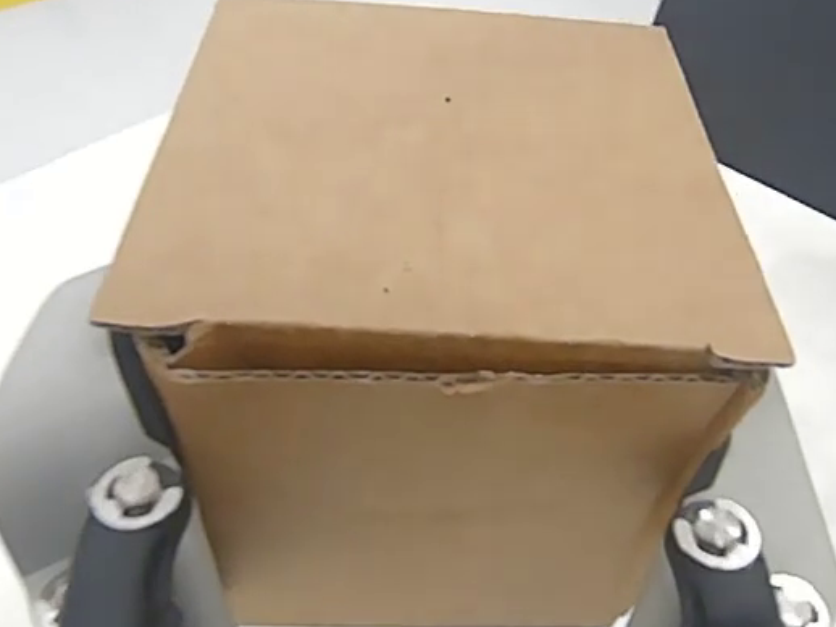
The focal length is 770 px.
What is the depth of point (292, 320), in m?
0.089
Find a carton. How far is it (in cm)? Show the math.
Pixel: (443, 380)
Opposite edges: (91, 303), (787, 339)
Size in pixels = √((787 − 91)² + (339 − 303)²) = 697 px
Actual size ≈ 8.3 cm
Depth = focal length × actual size ÷ size in pixels = 770 × 8.3 ÷ 697 = 9.2 cm
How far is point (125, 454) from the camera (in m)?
0.089
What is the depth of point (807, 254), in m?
0.465
